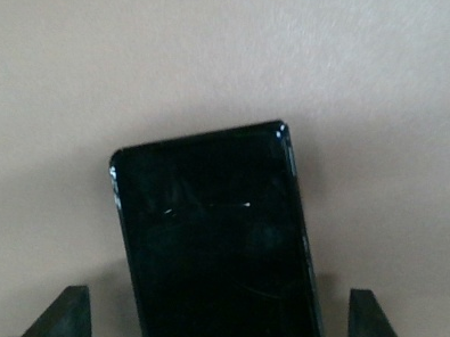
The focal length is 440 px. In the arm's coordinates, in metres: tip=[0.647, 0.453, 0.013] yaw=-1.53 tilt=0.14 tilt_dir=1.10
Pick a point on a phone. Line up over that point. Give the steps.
Phone: at (210, 210)
Going straight down, the gripper lands at: (223, 297)
Error right in the picture ≈ -0.004 m
Error up in the picture ≈ 0.034 m
Picture right, in the arm's axes = (cos(yaw), sin(yaw)) = (cos(-1.53), sin(-1.53)) = (0.041, -0.999)
Picture up, in the arm's axes = (-sin(yaw), cos(yaw)) = (0.999, 0.041)
Move = error right × picture right + error up × picture up = -0.004 × (0.041, -0.999) + 0.034 × (0.999, 0.041) = (0.034, 0.005) m
Target = tip + move = (0.647, 0.453) + (0.034, 0.005) = (0.681, 0.458) m
Distance to move = √(0.034² + 0.005²) = 0.034 m
Lined up before the move (within 0.02 m)? 0.034 ≥ 0.02, so no
